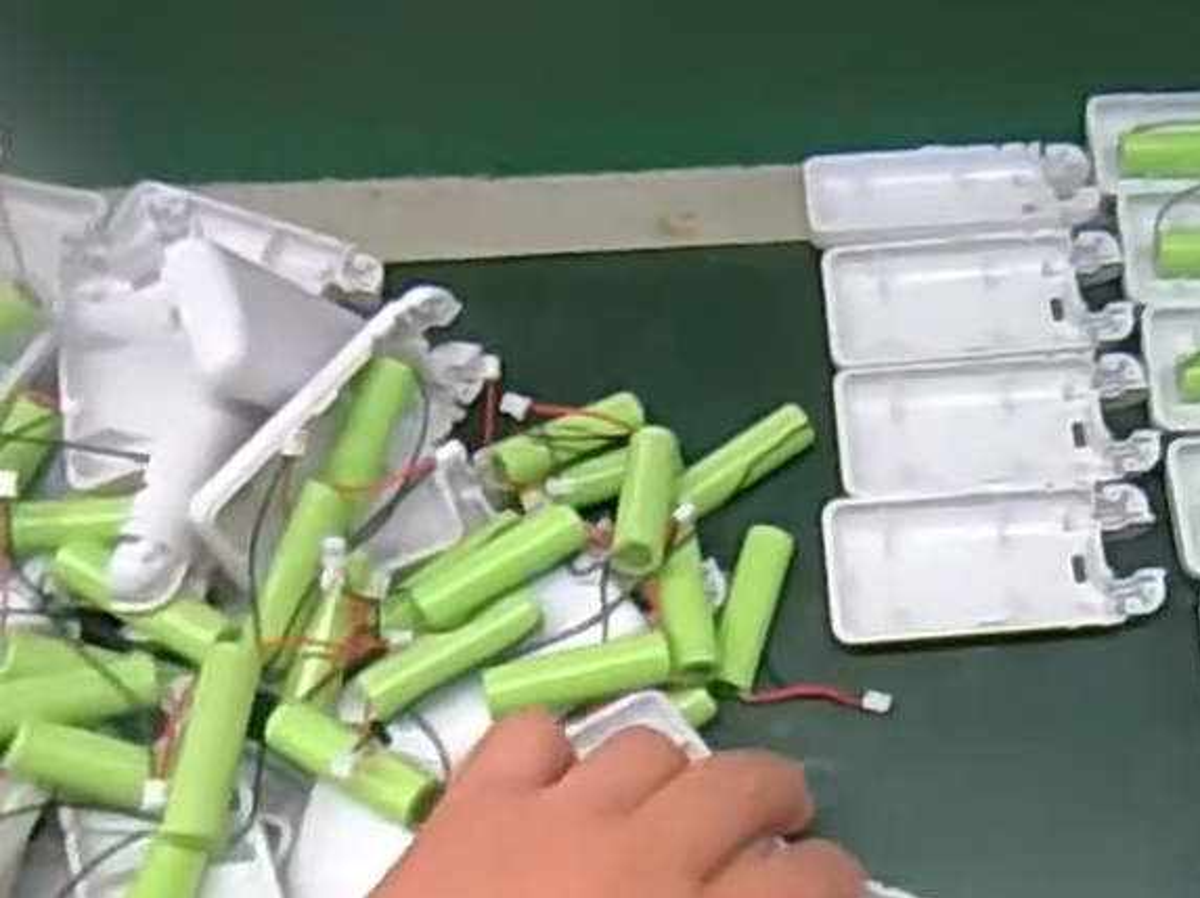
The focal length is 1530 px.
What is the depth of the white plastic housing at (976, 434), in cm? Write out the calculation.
Edges: (839, 457), (1158, 434)
True size ~ 9.6 cm
Size in the image = sqrt((1158 - 839)**2 + (457 - 434)**2) = 320 px
Depth = focal length * true size / size in the image = 1530 * 9.6 / 320 = 45.9 cm
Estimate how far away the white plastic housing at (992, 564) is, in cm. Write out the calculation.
Edges: (826, 596), (1167, 571)
True size ~ 9.9 cm
Size in the image = sqrt((1167 - 826)**2 + (596 - 571)**2) = 342 px
Depth = focal length * true size / size in the image = 1530 * 9.9 / 342 = 44.3 cm
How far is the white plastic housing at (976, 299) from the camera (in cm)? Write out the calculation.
Edges: (826, 328), (1131, 304)
True size ~ 9.7 cm
Size in the image = sqrt((1131 - 826)**2 + (328 - 304)**2) = 306 px
Depth = focal length * true size / size in the image = 1530 * 9.7 / 306 = 48.5 cm
